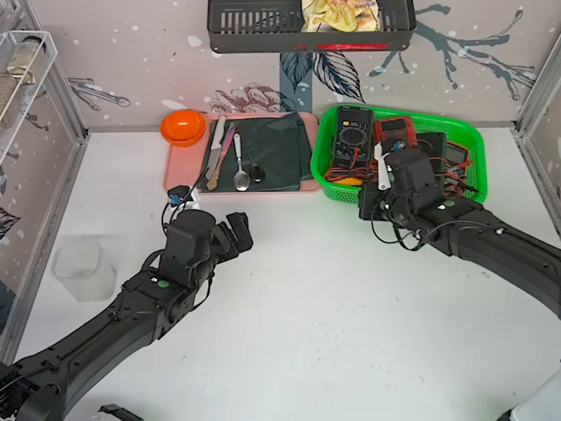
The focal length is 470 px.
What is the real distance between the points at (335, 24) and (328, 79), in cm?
32.6
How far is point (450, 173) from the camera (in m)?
1.033
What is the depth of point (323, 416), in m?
0.803
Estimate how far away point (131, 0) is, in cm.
101.7
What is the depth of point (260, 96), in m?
1.225
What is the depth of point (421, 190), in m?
0.696
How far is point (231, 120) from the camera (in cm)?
123.2
